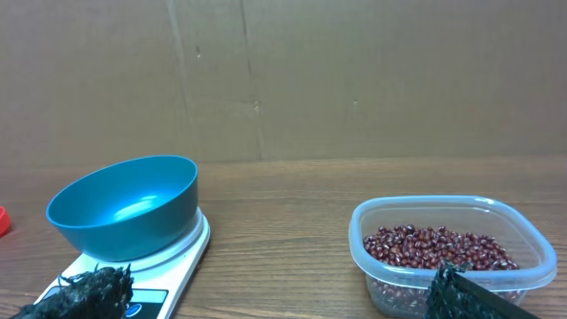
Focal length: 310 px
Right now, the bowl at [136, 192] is 40.3 cm from the gripper tips.
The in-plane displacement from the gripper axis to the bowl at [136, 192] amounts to 20.9 cm to the left and 14.1 cm down.
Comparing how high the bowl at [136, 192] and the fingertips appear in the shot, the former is higher.
